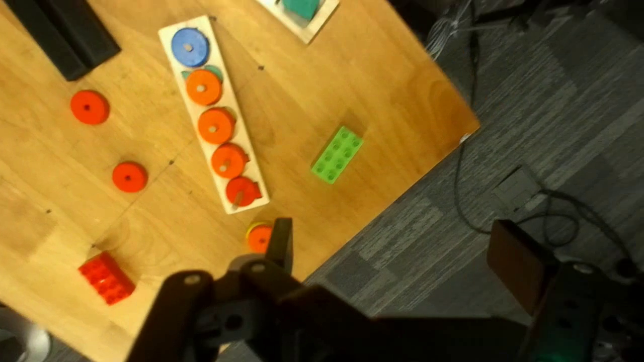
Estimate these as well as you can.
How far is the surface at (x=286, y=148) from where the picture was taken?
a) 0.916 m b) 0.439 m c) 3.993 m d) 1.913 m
b

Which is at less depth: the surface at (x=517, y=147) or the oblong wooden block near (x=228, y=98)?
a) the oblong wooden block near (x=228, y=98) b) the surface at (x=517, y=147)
a

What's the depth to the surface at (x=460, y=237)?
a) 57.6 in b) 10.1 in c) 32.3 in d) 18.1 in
a

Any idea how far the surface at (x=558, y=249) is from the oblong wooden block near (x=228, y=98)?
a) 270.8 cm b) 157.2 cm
b

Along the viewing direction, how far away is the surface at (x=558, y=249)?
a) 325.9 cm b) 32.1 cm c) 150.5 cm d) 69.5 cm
c

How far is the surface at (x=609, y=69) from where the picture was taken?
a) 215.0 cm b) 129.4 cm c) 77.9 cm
b

